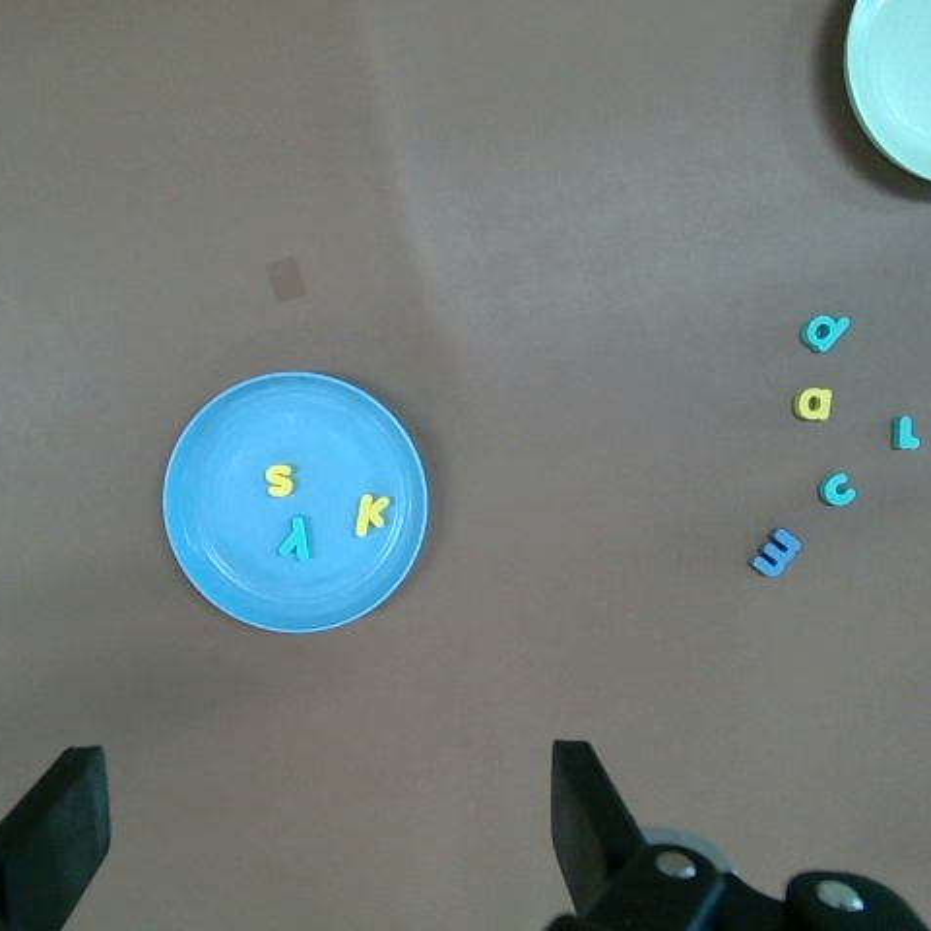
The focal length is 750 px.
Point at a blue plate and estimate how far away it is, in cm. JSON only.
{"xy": [222, 551], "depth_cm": 58.3}
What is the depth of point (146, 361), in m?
0.573
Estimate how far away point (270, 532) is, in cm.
58.5
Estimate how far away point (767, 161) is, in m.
0.565
